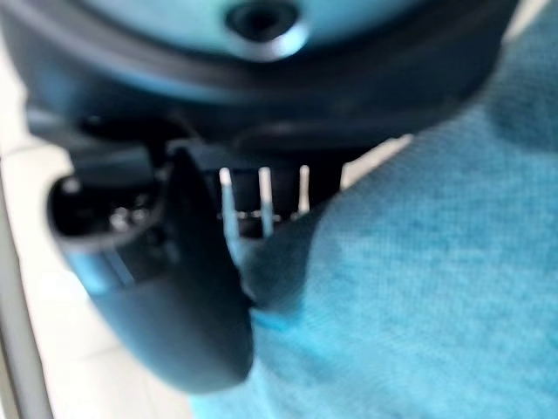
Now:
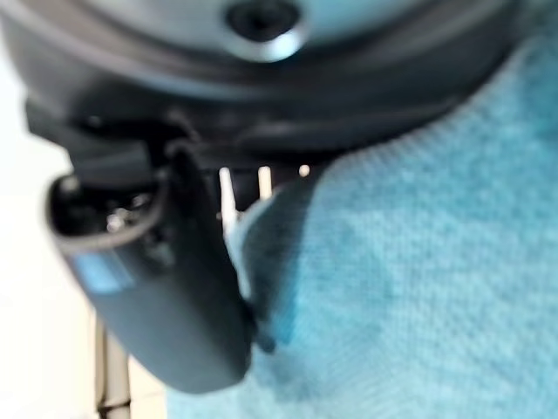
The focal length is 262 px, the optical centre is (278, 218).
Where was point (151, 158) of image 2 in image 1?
on the gripper
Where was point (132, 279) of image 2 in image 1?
moved
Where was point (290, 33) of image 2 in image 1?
moved
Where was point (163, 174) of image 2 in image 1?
on the gripper
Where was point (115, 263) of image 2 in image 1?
moved
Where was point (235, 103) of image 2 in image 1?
on the gripper
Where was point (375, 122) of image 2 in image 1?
on the gripper
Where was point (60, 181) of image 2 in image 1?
on the gripper
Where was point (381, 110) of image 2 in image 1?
on the gripper
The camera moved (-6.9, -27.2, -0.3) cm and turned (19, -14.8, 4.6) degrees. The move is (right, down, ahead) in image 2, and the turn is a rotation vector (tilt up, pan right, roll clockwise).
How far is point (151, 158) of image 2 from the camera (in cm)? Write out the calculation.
Same point in image 1: it moves with the camera, so can't triangulate
Depth ≈ 5.8 cm
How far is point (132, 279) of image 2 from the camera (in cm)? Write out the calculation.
Same point in image 1: it moved, so can't triangulate
Depth ≈ 5.8 cm
